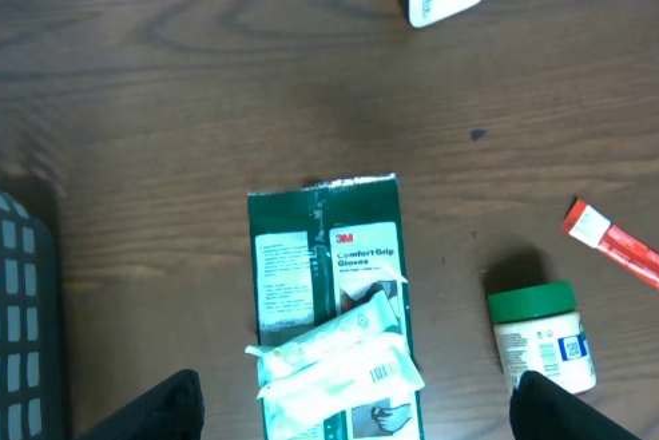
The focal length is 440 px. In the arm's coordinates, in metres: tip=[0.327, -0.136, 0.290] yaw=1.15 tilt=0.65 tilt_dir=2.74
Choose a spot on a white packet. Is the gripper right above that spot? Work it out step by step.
White packet: at (366, 373)
Spot straight below the gripper: (355, 346)
Offset right in the picture: about 0.010 m
Offset up in the picture: about -0.022 m
Picture right, in the arm's axes = (cos(yaw), sin(yaw)) = (cos(1.15), sin(1.15)) = (0.408, 0.913)
Picture up, in the arm's axes = (-sin(yaw), cos(yaw)) = (-0.913, 0.408)
Move = offset right * picture right + offset up * picture up = 0.010 * (0.408, 0.913) + (-0.022) * (-0.913, 0.408) = (0.024, 0.000) m
Target = tip + move = (0.327, -0.136) + (0.024, 0.000) = (0.351, -0.136) m
Length of the move = sqrt(0.024^2 + 0.000^2) = 0.024 m
Lined up (within 0.02 m)? 0.024 >= 0.02, so no
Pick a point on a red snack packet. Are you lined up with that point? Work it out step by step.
Red snack packet: at (586, 225)
Spot straight below the gripper: (355, 346)
Offset right in the picture: about 0.210 m
Offset up in the picture: about 0.108 m
Picture right, in the arm's axes = (cos(yaw), sin(yaw)) = (cos(1.15), sin(1.15)) = (0.408, 0.913)
Picture up, in the arm's axes = (-sin(yaw), cos(yaw)) = (-0.913, 0.408)
Move = offset right * picture right + offset up * picture up = 0.210 * (0.408, 0.913) + 0.108 * (-0.913, 0.408) = (-0.013, 0.236) m
Target = tip + move = (0.327, -0.136) + (-0.013, 0.236) = (0.314, 0.100) m
Length of the move = sqrt((-0.013)^2 + 0.236^2) = 0.236 m
Lined up (within 0.02 m)? 0.236 >= 0.02, so no
